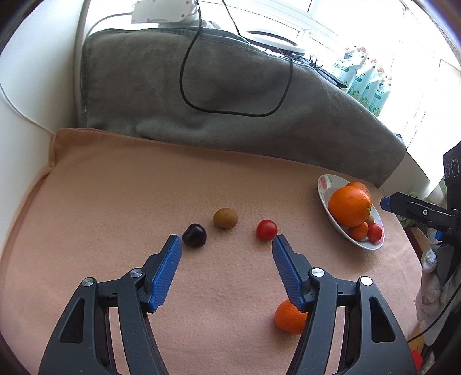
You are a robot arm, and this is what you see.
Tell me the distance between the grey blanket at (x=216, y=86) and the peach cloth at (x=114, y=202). Around 8.1 inches.
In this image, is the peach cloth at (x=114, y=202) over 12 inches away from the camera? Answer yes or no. No.
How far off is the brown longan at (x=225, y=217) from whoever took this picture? Around 7.7 inches.
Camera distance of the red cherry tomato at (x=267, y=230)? Around 7.8 inches.
